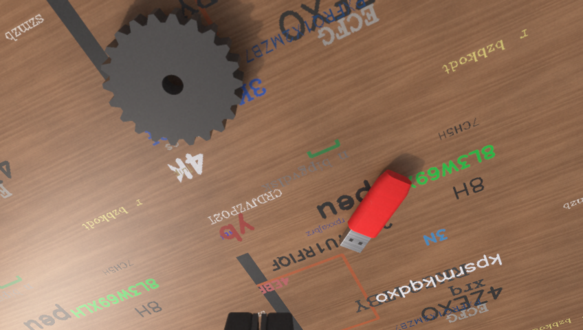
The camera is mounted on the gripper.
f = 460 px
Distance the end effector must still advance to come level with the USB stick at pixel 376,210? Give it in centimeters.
8.4
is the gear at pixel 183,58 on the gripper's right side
Nope
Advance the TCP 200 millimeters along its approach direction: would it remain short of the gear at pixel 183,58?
Nope
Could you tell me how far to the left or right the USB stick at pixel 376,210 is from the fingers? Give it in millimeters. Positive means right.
+48
